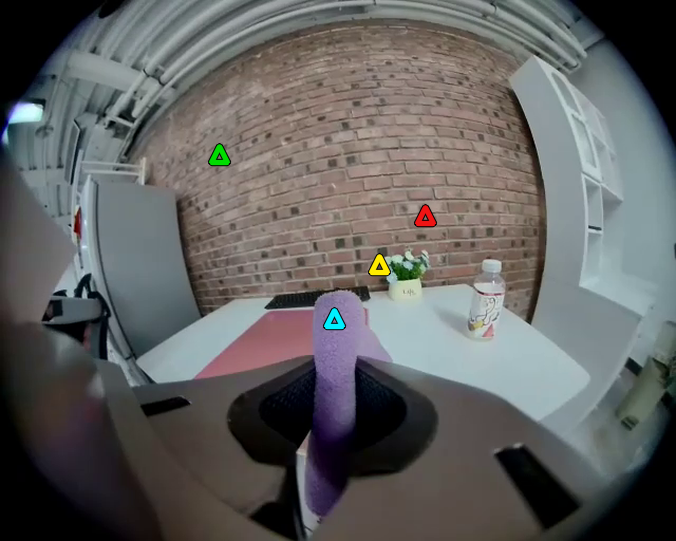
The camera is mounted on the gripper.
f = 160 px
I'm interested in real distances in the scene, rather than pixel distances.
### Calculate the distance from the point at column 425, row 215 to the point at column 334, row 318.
0.693 m.

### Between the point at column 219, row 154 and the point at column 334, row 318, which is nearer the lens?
The point at column 334, row 318.

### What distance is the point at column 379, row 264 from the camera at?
0.687 m.

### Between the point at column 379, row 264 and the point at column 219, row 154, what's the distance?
1.049 m.

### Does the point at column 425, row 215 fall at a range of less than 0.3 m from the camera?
No.

